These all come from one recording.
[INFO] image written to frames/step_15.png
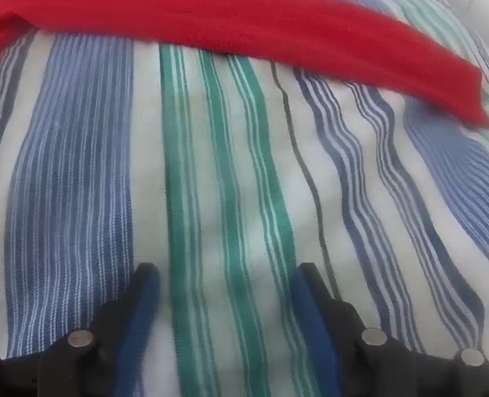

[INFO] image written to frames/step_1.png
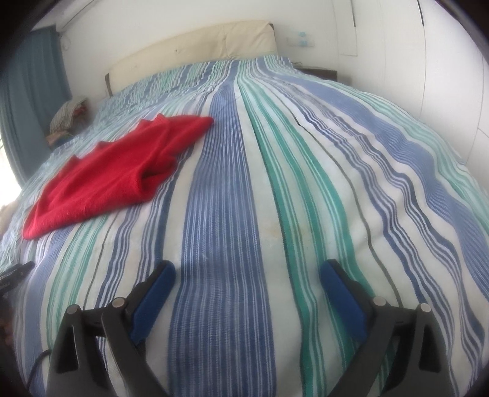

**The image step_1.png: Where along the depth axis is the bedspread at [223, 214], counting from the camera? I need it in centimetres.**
About 12.2 cm.

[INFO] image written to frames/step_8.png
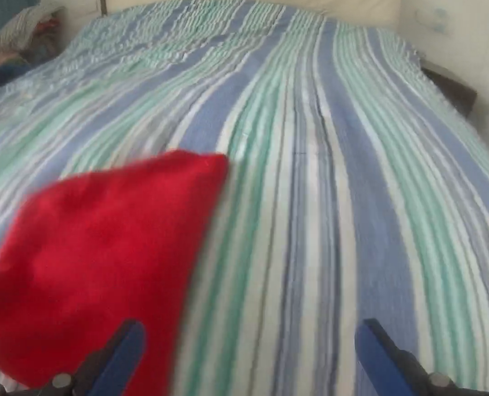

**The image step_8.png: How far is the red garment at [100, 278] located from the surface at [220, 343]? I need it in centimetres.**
About 9.6 cm.

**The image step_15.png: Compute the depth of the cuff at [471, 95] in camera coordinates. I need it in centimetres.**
About 20.3 cm.

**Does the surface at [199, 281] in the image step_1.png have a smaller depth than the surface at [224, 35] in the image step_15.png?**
Yes.

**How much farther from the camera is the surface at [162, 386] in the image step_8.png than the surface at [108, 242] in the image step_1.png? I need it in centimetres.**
2.0 cm.

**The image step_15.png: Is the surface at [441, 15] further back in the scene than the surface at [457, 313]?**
Yes.

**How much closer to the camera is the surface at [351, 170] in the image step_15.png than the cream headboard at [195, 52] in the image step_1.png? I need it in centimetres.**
92.2 cm.

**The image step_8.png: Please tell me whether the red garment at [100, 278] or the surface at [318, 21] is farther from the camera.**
The surface at [318, 21].

